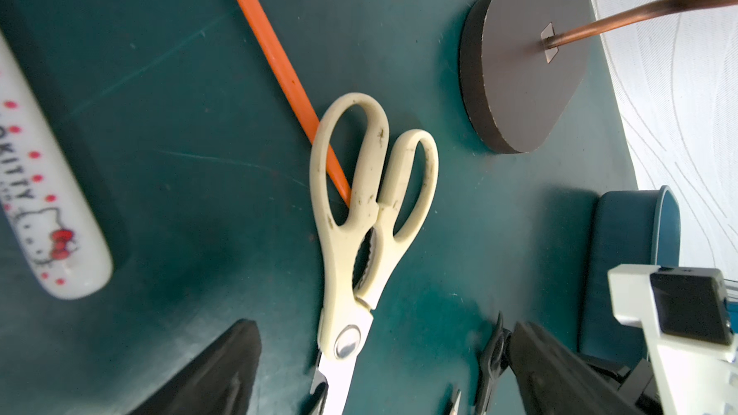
For alignment with the printed white handle at (86, 259), the direction of travel is left.
In the left-right direction, the cream-handled scissors are displaced from the claw by 1.9 cm to the left.
The photo places the printed white handle at (86, 259) at a depth of 8.0 cm.
From the viewpoint of this photo, the cream-handled scissors are 13.1 cm away.
